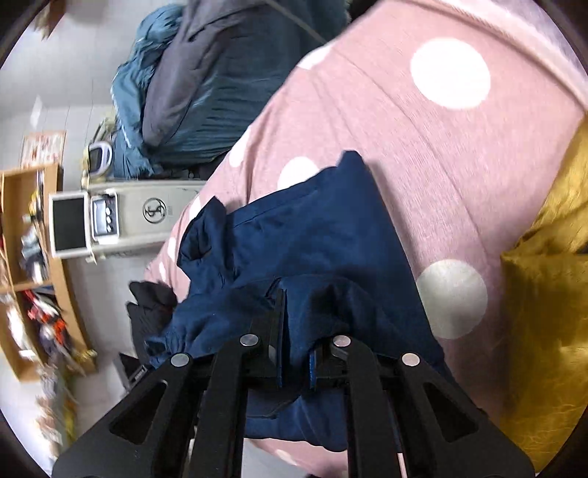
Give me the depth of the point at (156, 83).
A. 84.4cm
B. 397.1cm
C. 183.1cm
A
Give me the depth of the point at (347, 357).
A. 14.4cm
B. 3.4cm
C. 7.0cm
C
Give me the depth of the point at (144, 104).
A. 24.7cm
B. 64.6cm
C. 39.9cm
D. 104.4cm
D
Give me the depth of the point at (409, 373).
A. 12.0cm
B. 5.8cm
B
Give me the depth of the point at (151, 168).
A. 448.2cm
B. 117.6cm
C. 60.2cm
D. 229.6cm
B
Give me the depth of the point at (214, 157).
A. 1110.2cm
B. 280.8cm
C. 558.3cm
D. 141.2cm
D
